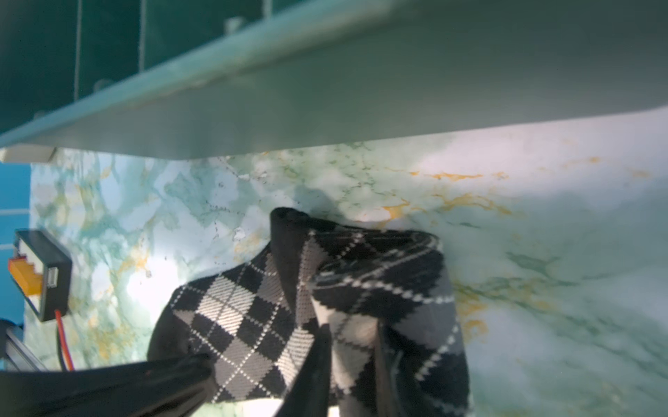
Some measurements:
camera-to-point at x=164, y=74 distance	4 cm.
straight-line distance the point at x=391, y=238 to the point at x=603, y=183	8 cm.
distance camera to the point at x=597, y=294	8 cm.
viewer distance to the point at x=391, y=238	10 cm.
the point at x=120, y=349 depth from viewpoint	22 cm.
